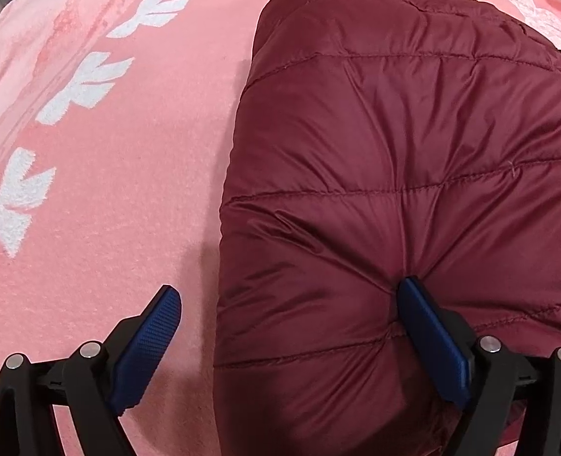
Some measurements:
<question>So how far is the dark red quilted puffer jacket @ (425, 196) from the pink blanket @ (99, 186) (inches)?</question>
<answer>7.9</answer>
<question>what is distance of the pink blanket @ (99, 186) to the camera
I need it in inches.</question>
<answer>7.3</answer>
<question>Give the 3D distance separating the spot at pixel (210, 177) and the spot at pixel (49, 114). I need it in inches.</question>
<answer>8.7</answer>
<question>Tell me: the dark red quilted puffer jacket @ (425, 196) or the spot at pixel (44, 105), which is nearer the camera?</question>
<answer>dark red quilted puffer jacket @ (425, 196)</answer>
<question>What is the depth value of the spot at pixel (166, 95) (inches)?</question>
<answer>8.9</answer>
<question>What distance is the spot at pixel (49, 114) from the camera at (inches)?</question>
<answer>9.2</answer>
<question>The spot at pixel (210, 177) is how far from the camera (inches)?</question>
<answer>7.1</answer>
